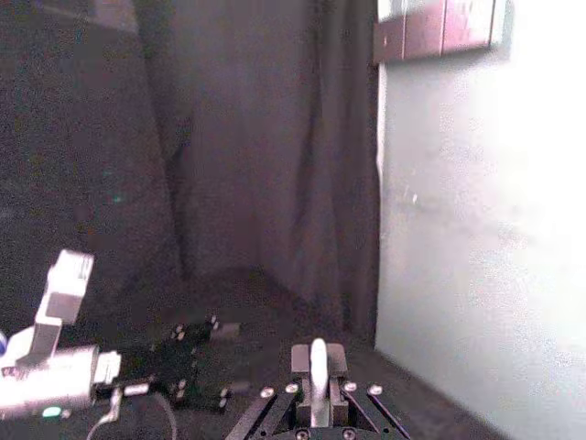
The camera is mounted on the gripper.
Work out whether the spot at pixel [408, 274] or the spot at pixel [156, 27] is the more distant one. The spot at pixel [408, 274]
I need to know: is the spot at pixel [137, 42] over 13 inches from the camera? Yep
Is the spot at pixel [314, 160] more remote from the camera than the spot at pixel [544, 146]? Yep
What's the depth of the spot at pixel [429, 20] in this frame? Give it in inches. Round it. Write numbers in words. Twenty-seven inches
